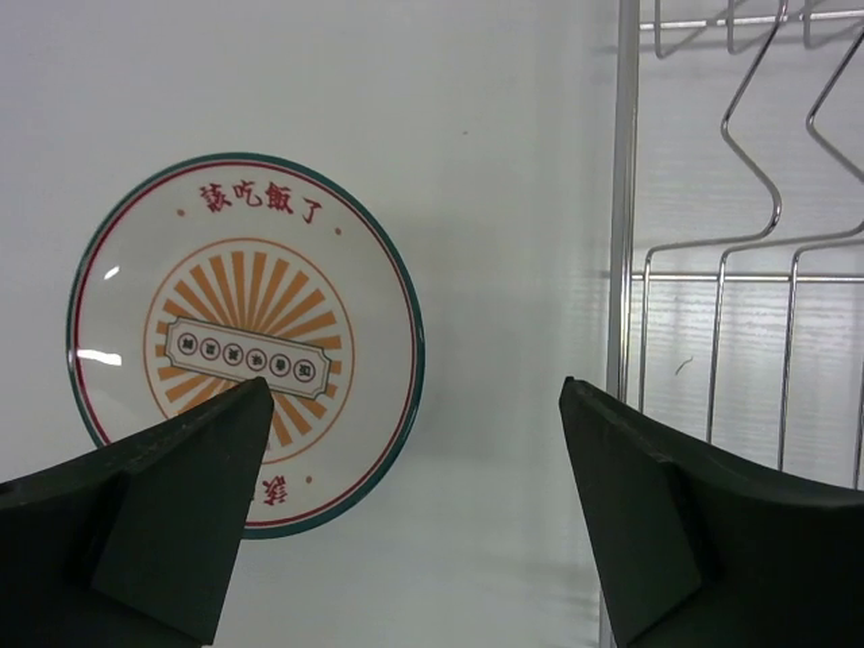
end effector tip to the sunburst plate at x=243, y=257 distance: 0.175 m
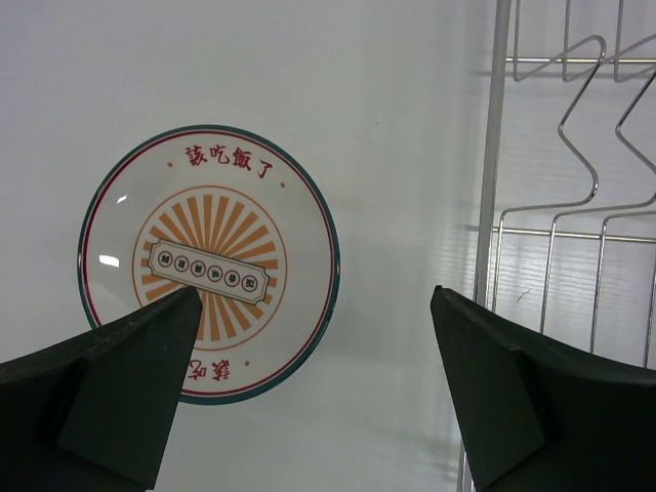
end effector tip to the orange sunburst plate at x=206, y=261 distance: 0.177 m
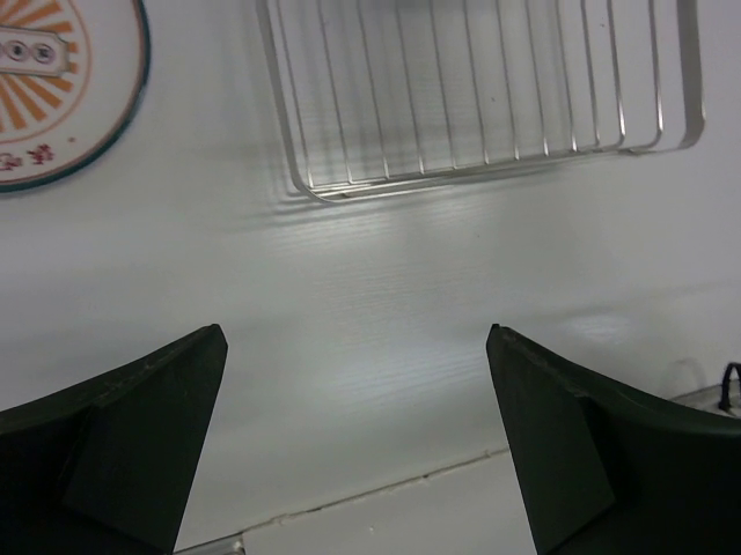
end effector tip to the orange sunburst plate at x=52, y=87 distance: 0.290 m
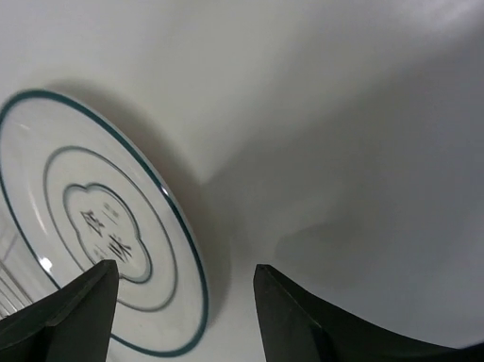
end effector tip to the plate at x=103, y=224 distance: 0.107 m
